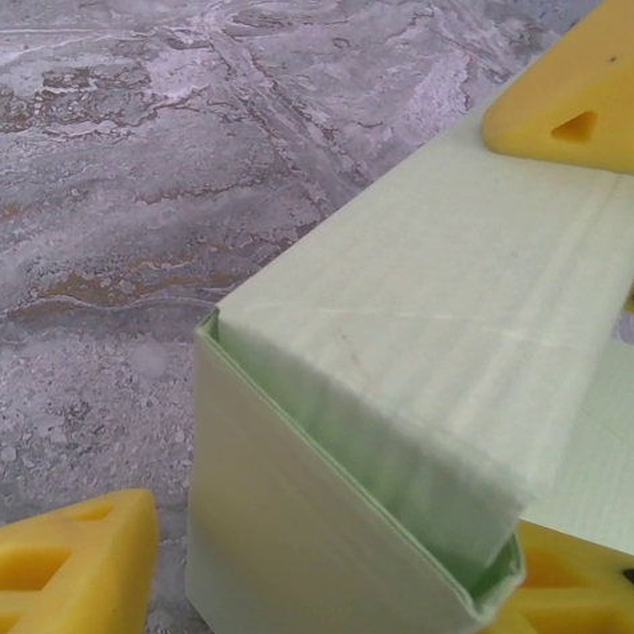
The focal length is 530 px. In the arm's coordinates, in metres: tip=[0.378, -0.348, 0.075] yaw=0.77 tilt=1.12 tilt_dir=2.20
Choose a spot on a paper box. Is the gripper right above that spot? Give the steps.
Paper box: pixel (365, 441)
Going straight down, the gripper lands at: (271, 518)
Offset right in the image ≈ -0.004 m
Offset up in the image ≈ -0.006 m, ignoring height (the point only appears above the landing spot because of the viewpoint)
Image right, in the arm's axes = (cos(yaw), sin(yaw)) = (cos(0.77), sin(0.77)) = (0.718, 0.696)
Image up, in the arm's axes = (-sin(yaw), cos(yaw)) = (-0.696, 0.718)
Move = offset right · image right + offset up · image up = -0.004 · (0.718, 0.696) + (-0.006) · (-0.696, 0.718) = (0.001, -0.007) m
Target = tip + move = (0.378, -0.348) + (0.001, -0.007) = (0.379, -0.355) m
Distance to move = √(0.001² + (-0.007)²) = 0.007 m
Lined up (within 0.02 m)? 0.007 < 0.02, so yes
